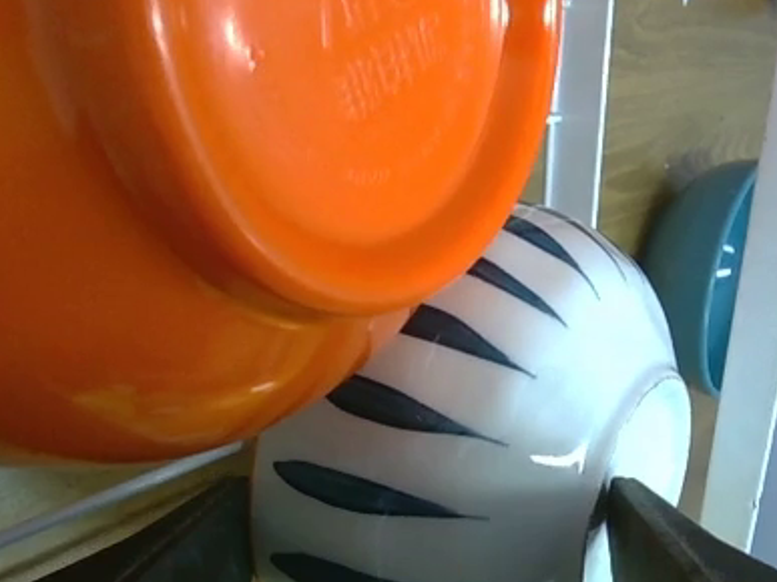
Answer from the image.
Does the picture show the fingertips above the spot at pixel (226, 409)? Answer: no
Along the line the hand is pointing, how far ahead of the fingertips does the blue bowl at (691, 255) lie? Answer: 7.2 inches
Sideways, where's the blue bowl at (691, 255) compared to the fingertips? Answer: 4.2 inches to the right
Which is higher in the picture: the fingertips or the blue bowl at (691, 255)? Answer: the blue bowl at (691, 255)
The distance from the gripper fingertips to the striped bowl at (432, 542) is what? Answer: 1.0 inches
